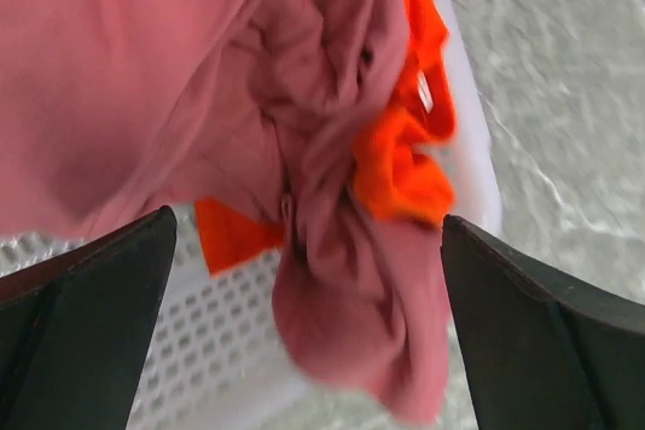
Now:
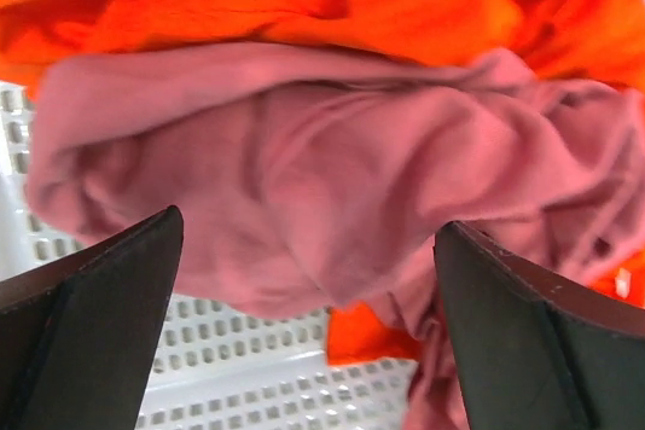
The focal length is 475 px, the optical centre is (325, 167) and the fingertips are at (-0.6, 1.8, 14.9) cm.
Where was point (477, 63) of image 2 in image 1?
out of view
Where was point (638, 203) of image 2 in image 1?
[386, 3]
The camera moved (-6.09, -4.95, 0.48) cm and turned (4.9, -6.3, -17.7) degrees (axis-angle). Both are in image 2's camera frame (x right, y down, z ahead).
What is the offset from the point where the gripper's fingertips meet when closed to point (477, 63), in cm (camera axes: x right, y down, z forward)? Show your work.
In image 1: out of view, so can't triangulate
Depth by eye ≈ 15.5 cm
Right of the camera = (x - centre x) · depth / focal length = (477 - 325) · 15.5 / 475 = 5.0 cm
Down from the camera = (y - centre y) · depth / focal length = (63 - 167) · 15.5 / 475 = -3.4 cm
Offset = (right, down, depth) - fingertips = (5.0, -3.4, 15.5) - (-0.6, 1.8, 14.9) = (5.6, -5.2, 0.6) cm
Would the fingertips close on that exact spot? no
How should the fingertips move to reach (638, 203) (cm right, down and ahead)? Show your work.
In image 1: (386, 3)
Lens distortion: small
Without the rotation = (386, 3) rotated by (-4.9, 6.3, 17.7) degrees = (479, 77)
Disparity in x = 479 - 638 = -159 px
Pixels from centre = 479 - 325 = 154 px
Depth = (focal length · move right - pixels from centre · move ahead) / disparity = (475 · (-6.09) - 154 · 0.48) / (-159) = (-2892.75 - 73.92) / (-159) = -2966.67 / (-159) = 18.7 cm
Right of the camera = (x - centre x) · depth / focal length = (638 - 325) · 18.7 / 475 = 12.3 cm
Down from the camera = (y - centre y) · depth / focal length = (203 - 167) · 18.7 / 475 = 1.4 cm
Offset = (right, down, depth) - fingertips = (12.3, 1.4, 18.7) - (-0.6, 1.8, 14.9) = (12.9, -0.4, 3.8) cm
Would the fingertips close on that exact spot? no
